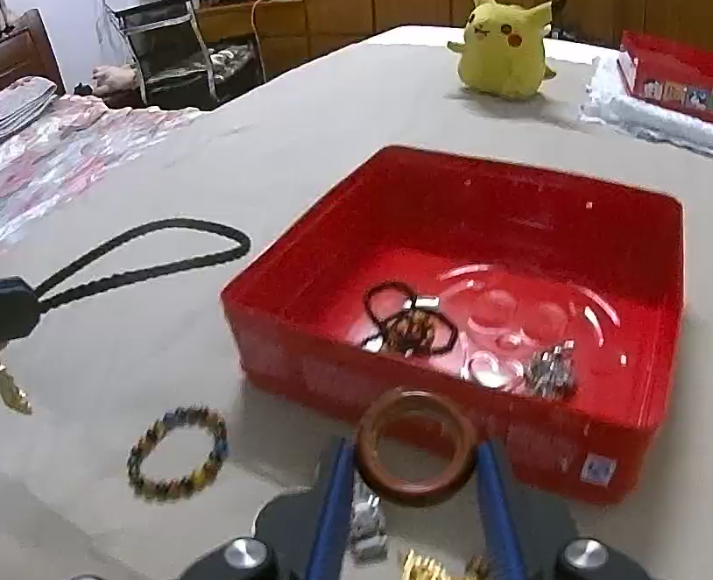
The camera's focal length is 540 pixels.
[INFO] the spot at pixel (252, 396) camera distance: 33 centimeters
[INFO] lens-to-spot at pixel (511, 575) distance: 7 centimeters
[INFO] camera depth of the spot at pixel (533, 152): 58 centimeters
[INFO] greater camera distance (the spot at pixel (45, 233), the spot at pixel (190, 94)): the spot at pixel (190, 94)
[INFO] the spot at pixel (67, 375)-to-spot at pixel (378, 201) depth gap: 9 centimeters
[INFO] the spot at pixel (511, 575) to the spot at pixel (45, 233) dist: 63 centimeters
